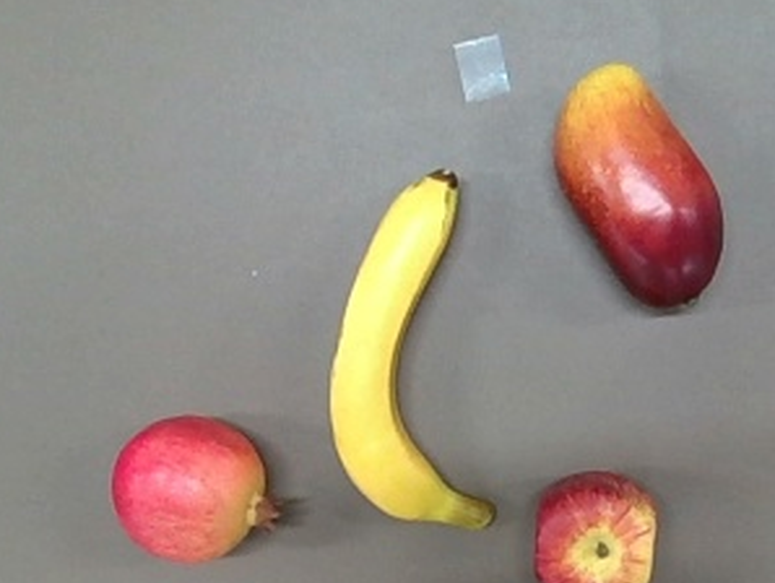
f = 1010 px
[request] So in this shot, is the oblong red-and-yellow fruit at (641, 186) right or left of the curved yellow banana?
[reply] Right.
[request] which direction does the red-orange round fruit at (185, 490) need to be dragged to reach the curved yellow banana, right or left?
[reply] Right.
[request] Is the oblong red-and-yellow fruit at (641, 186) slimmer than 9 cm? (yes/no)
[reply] Yes.
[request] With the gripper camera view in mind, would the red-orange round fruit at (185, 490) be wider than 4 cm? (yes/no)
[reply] Yes.
